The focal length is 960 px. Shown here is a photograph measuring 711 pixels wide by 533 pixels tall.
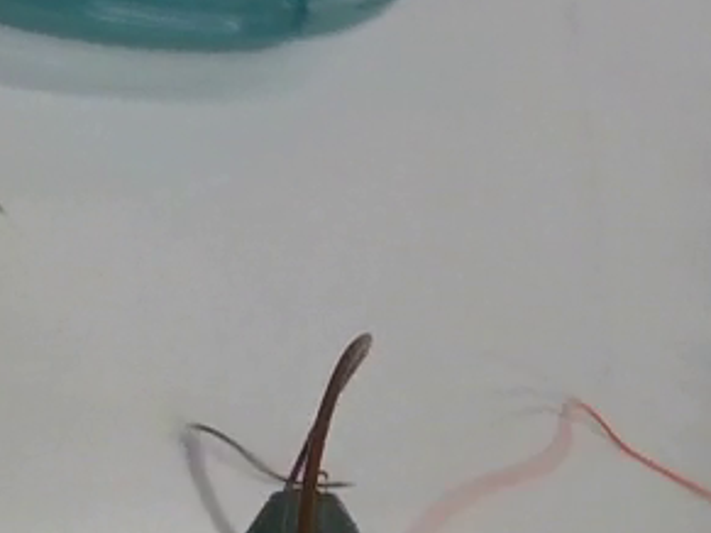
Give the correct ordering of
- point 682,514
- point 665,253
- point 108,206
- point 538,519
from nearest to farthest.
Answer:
point 108,206 → point 538,519 → point 682,514 → point 665,253

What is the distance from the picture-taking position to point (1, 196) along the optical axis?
0.390 meters

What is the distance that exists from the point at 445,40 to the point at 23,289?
262mm

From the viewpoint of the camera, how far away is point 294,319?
0.425 metres

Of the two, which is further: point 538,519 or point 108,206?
point 538,519

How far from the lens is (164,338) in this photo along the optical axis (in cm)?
39.7

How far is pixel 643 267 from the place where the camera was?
20.62 inches

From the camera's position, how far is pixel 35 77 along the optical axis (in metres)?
0.417

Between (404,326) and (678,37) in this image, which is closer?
(404,326)

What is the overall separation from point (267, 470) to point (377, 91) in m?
0.202

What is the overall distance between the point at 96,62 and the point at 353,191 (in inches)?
5.08

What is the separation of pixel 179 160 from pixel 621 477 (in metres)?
0.260

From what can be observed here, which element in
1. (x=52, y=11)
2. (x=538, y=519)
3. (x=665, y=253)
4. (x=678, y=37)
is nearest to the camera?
(x=52, y=11)

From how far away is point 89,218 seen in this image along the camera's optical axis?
15.85 inches

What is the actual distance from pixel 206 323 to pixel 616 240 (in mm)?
235

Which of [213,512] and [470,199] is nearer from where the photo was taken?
[213,512]

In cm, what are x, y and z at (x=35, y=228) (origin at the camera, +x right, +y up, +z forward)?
(-13.1, 1.5, 39.1)

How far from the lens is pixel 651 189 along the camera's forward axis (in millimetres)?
546

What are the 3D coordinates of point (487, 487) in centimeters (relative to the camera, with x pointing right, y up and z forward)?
(6.1, -10.1, 43.4)

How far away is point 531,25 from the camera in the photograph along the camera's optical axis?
553 millimetres

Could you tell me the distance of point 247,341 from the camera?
1.350 ft

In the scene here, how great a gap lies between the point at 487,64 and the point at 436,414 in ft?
0.651

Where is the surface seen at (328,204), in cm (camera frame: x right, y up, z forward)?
(-1.3, 2.8, 45.5)
